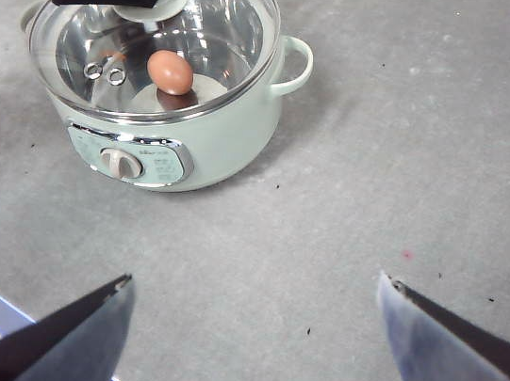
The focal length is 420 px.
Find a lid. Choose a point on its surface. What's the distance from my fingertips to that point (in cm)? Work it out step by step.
Where the fingertips would meet: pixel (264, 285), depth ≈ 13.4 cm
Lid: pixel (230, 36), depth ≈ 48.1 cm
Forward = object depth − fingertip depth = 48.1 − 13.4 = 34.7 cm
Right of the fingertips ≈ -3.9 cm
Down from the fingertips ≈ -21.6 cm
Total distance = √(forward² + right² + down²) = √(34.7² + (-3.9)² + (-21.6)²) = 41.1 cm
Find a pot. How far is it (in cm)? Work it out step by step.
Location: (230, 120)
Opposite edges: (44, 86), (302, 86)
Span in pixels = 302 − 44 = 258 px
Real span ≈ 23.3 cm
Distance = focal length × real span / span in pixels = 420 × 23.3 / 258 = 37.9 cm
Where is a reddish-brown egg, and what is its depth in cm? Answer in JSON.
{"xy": [171, 71], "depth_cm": 44.7}
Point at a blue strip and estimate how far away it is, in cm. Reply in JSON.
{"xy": [12, 309], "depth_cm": 42.0}
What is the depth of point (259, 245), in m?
0.45
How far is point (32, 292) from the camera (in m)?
0.43
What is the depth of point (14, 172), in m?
0.49
